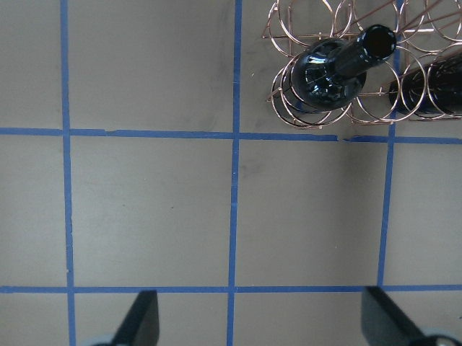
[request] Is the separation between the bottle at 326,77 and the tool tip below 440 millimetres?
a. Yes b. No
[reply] a. Yes
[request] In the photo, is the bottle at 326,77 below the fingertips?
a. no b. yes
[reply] a. no
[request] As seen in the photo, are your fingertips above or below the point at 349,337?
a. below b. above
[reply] b. above
